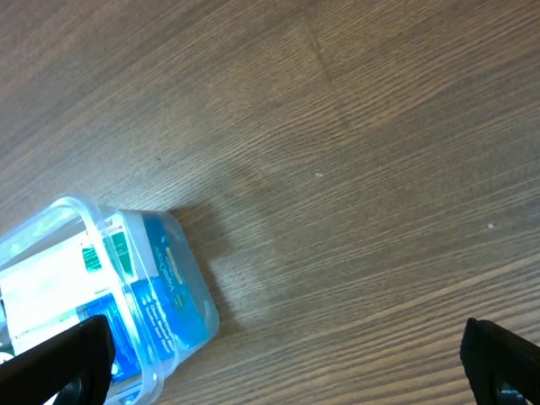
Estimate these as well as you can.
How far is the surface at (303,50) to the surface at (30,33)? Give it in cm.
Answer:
Roughly 28.5 cm
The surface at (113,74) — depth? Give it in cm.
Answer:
Roughly 34.0 cm
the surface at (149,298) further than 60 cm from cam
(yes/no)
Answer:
No
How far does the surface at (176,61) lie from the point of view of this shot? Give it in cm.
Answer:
Roughly 31.6 cm
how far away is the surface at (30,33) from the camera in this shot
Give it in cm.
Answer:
Roughly 37.6 cm
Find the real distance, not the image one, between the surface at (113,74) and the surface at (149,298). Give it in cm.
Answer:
Roughly 21.2 cm
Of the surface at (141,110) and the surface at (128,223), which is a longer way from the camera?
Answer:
The surface at (141,110)
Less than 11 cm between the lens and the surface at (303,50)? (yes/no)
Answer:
No
